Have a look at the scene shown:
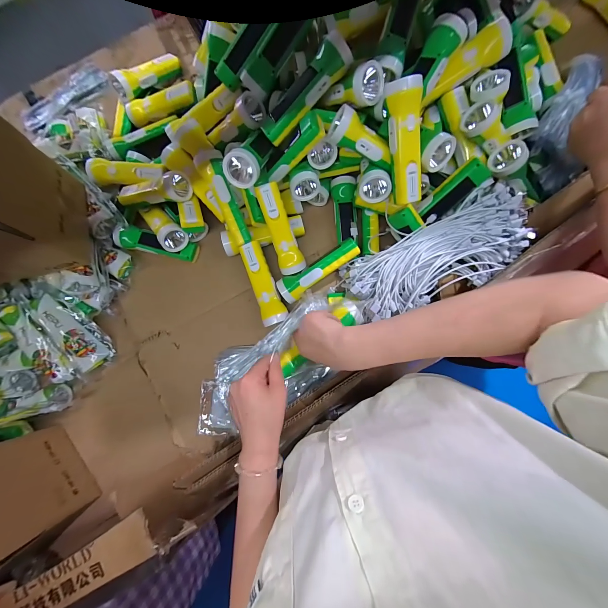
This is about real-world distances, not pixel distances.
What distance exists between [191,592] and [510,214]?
884 millimetres

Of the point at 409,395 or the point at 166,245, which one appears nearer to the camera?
the point at 409,395

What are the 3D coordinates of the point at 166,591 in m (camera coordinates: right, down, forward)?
(-0.248, 0.516, 0.481)

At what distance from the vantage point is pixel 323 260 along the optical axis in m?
0.496

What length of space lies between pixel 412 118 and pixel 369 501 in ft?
1.525

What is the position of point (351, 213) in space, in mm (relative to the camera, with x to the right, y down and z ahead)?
(95, -179, 532)

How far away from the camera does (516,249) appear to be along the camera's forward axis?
0.429 meters

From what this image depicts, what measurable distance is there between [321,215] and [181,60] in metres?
0.502

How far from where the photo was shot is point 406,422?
9.66 inches

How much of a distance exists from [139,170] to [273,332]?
409 mm

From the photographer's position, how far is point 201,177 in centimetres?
48.5

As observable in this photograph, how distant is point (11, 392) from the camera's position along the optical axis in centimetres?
53.3

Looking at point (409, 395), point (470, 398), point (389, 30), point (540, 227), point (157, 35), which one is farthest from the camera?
point (157, 35)

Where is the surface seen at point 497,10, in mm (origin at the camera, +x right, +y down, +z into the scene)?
(309, -471, 429)

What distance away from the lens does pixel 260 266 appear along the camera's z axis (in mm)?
515

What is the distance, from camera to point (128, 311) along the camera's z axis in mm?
577

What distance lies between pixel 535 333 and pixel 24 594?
0.660m

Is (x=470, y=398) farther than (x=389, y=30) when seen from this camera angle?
No

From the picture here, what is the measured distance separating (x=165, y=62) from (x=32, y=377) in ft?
2.391

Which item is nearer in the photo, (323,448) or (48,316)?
(323,448)

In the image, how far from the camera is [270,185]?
1.495 ft

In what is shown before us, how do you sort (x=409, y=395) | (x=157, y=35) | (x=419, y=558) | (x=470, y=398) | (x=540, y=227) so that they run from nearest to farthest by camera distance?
(x=419, y=558) → (x=470, y=398) → (x=409, y=395) → (x=540, y=227) → (x=157, y=35)

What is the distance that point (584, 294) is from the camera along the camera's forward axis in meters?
0.209
